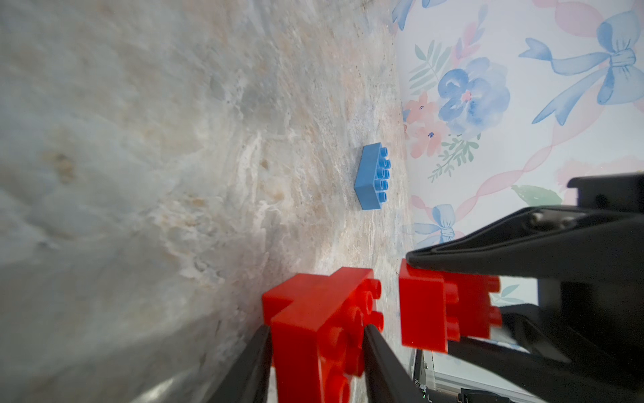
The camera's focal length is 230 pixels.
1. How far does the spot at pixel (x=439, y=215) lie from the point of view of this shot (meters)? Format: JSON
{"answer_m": 0.569}
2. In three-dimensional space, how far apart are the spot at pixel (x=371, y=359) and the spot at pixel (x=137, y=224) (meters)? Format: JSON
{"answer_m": 0.086}
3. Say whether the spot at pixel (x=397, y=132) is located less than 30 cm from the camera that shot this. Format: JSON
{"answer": false}
